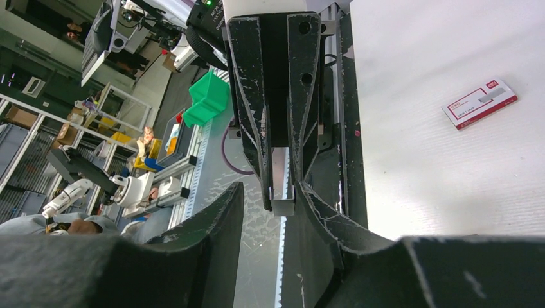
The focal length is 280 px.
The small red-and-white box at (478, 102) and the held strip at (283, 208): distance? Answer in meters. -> About 0.328 m, straight-line.
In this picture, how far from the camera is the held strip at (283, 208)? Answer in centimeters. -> I'd estimate 15.9 cm.
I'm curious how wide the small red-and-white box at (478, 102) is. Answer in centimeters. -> Just about 3.6 cm.
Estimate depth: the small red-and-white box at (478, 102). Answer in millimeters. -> 344 mm.
